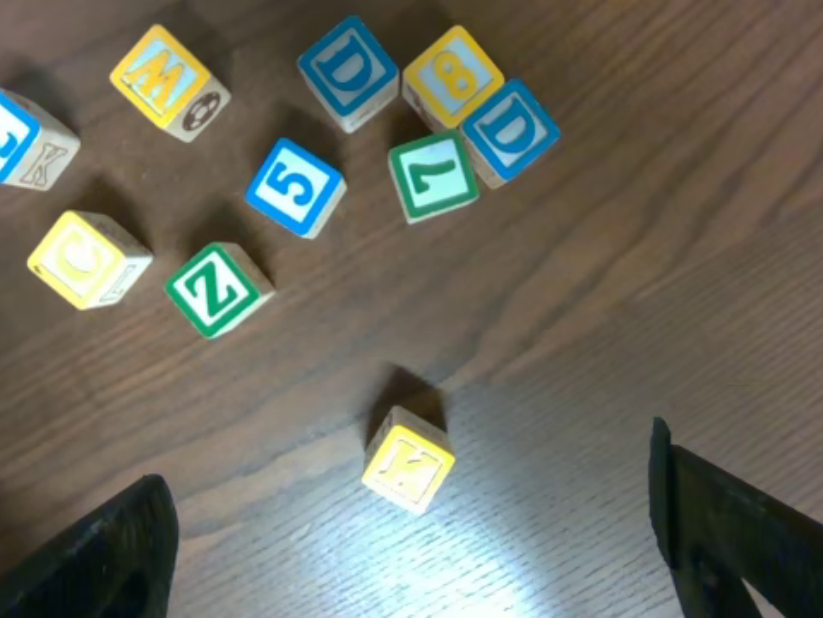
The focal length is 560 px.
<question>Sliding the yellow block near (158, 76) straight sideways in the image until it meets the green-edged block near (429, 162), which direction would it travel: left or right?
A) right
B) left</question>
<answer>A)</answer>
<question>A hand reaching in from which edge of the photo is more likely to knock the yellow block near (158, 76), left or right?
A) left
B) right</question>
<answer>A)</answer>
